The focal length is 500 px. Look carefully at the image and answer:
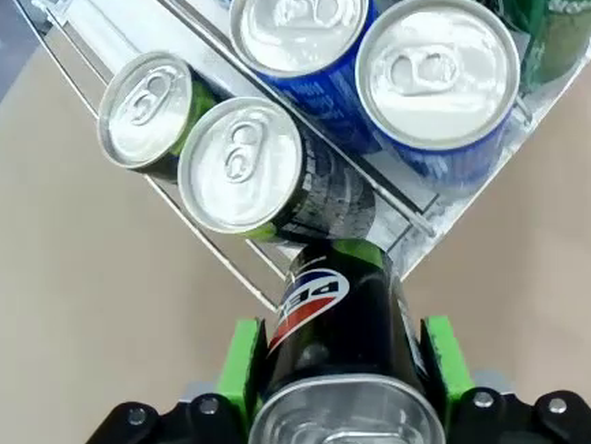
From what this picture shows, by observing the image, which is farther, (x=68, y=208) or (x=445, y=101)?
(x=68, y=208)

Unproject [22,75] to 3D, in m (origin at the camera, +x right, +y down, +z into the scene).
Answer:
(-0.266, -0.133, 0.408)

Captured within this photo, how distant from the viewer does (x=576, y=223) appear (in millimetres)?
251

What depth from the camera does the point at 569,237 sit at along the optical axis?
0.252m

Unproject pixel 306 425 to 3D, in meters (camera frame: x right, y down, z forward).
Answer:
(0.002, 0.048, 0.110)

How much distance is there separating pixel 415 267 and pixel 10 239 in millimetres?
351

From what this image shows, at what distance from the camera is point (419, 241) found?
27.5 cm

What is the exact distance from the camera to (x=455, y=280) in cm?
27.4

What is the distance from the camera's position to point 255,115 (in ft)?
0.593

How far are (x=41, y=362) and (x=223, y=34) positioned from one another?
0.310 m

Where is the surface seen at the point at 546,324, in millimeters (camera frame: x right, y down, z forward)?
(144, 62, 255)

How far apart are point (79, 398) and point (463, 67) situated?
374mm

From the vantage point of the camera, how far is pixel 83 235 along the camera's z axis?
36.6 centimetres

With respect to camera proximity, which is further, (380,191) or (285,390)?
(380,191)

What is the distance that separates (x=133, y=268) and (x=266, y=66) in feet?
0.760

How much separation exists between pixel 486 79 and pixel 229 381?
0.114 m

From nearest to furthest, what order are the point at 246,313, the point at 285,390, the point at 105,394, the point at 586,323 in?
the point at 285,390, the point at 586,323, the point at 246,313, the point at 105,394

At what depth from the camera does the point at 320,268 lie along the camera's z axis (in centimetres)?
17.0

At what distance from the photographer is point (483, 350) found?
0.266 metres

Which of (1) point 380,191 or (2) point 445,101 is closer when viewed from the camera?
(2) point 445,101

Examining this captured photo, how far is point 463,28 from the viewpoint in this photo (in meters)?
0.140

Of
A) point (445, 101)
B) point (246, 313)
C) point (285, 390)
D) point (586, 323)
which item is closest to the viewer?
point (285, 390)

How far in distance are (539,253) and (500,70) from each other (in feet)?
0.517
